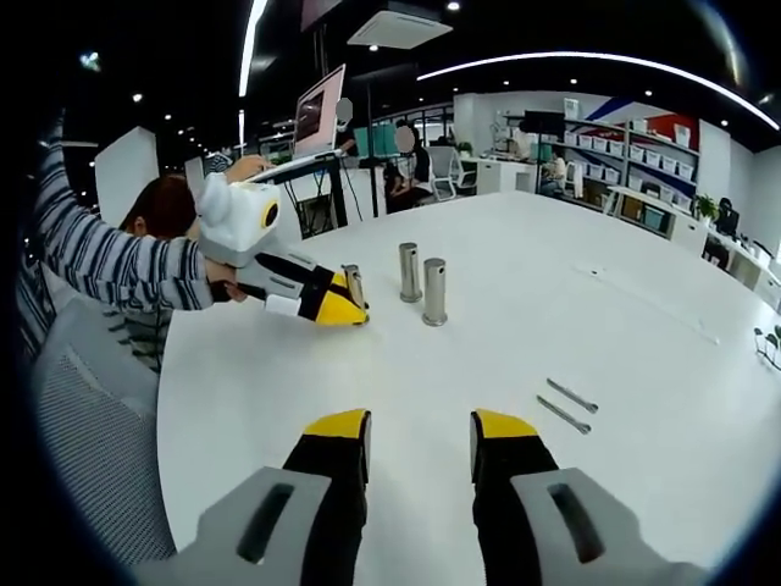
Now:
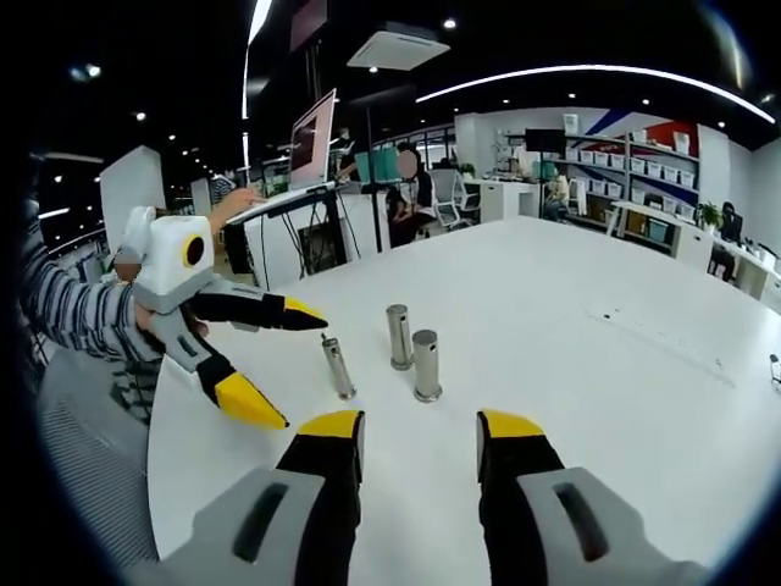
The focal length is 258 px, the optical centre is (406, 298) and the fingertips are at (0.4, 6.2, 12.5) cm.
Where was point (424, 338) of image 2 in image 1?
[433, 264]
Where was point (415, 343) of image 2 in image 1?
[425, 268]
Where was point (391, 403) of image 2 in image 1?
[400, 330]
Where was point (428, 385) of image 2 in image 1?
[436, 310]
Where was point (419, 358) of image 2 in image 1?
[428, 285]
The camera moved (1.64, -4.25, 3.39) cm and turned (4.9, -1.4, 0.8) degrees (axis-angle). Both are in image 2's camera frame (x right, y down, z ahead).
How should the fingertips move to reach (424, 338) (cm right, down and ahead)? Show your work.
Same point in image 1: (433, 264)
Lens distortion: small
With the camera's turn undone = (433, 264) rotated by (-4.9, 1.4, -0.8) degrees = (439, 286)
Parallax in y = 286 − 338 = -52 px
Pixels from centre = 286 − 298 = -12 px
Depth = (focal length × move down − pixels from centre × move ahead) ÷ parallax = (258 × (-4.25) − (-12) × 3.39) ÷ (-52) = (-1096.5 − (-40.68)) ÷ (-52) = -1055.82 ÷ (-52) = 20.3 cm
Right of the camera = (x − centre x) × depth ÷ focal length = (424 − 406) × 20.3 ÷ 258 = 1.4 cm
Down from the camera = (y − centre y) × depth ÷ focal length = (338 − 298) × 20.3 ÷ 258 = 3.1 cm
From the fingertips = (right, down, depth) − fingertips = (1.4, 3.1, 20.3) − (0.4, 6.2, 12.5) = (1.0, -3.1, 7.8) cm
Would closing now pinch that exact spot? no
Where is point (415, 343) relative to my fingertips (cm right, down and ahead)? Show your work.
Same point in image 1: (425, 268)
Lens distortion: small
With the camera's turn undone = (425, 268) rotated by (-4.9, 1.4, -0.8) degrees = (431, 290)
Parallax in y = 290 − 343 = -53 px
Pixels from centre = 290 − 298 = -8 px
Depth = (focal length × move down − pixels from centre × move ahead) ÷ parallax = (258 × (-4.25) − (-8) × 3.39) ÷ (-53) = (-1096.5 − (-27.12)) ÷ (-53) = -1069.38 ÷ (-53) = 20.2 cm
Right of the camera = (x − centre x) × depth ÷ focal length = (415 − 406) × 20.2 ÷ 258 = 0.7 cm
Down from the camera = (y − centre y) × depth ÷ focal length = (343 − 298) × 20.2 ÷ 258 = 3.5 cm
From the fingertips = (right, down, depth) − fingertips = (0.7, 3.5, 20.2) − (0.4, 6.2, 12.5) = (0.3, -2.7, 7.7) cm
Would closing now pinch that exact spot? no
